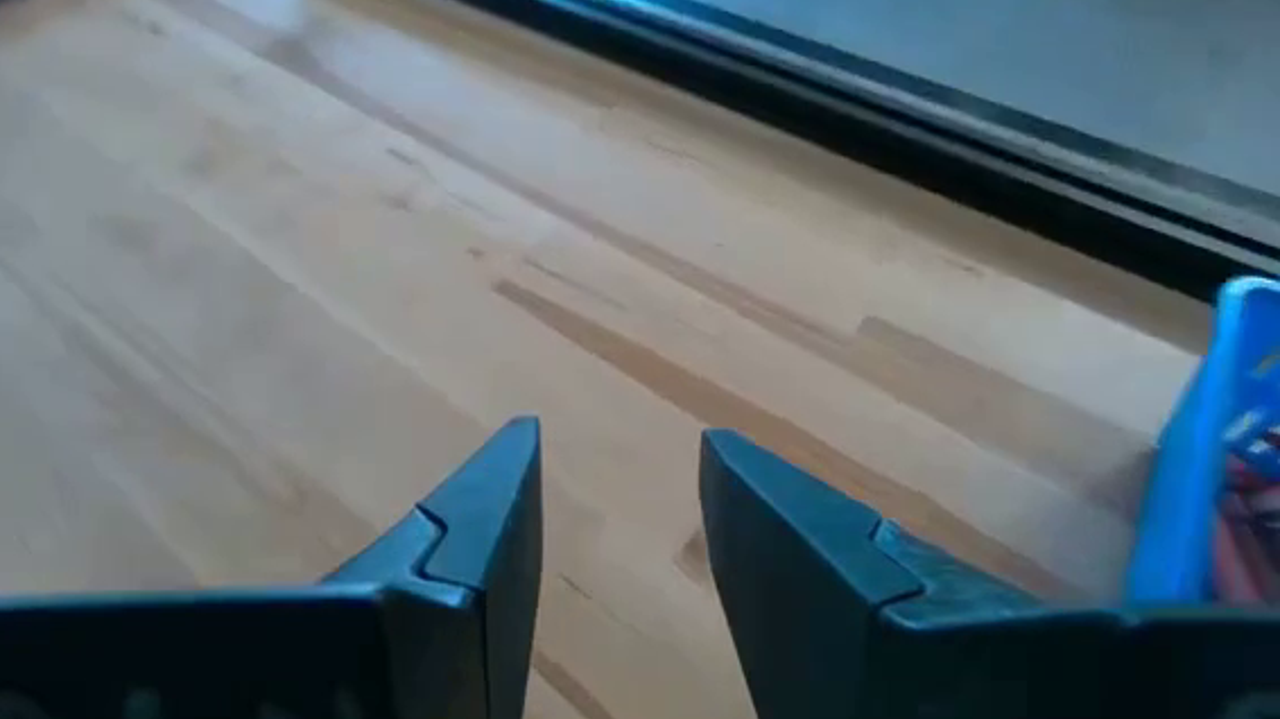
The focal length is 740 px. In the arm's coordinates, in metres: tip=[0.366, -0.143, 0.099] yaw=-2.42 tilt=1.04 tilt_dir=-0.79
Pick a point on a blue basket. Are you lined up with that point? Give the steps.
Blue basket: at (1222, 419)
Going straight down, the gripper lands at: (652, 652)
Gap right in the image ≈ 0.135 m
Gap up in the image ≈ 0.035 m
Image right, in the arm's axes = (cos(yaw), sin(yaw)) = (cos(-2.42), sin(-2.42)) = (-0.751, -0.661)
Image up, in the arm's axes = (-sin(yaw), cos(yaw)) = (0.661, -0.751)
Move = gap right × image right + gap up × image up = 0.135 × (-0.751, -0.661) + 0.035 × (0.661, -0.751) = (-0.078, -0.116) m
Target = tip + move = (0.366, -0.143) + (-0.078, -0.116) = (0.288, -0.259) m
Length of the move = √((-0.078)² + (-0.116)²) = 0.140 m
Lined up (within 0.02 m)? 0.140 ≥ 0.02, so no
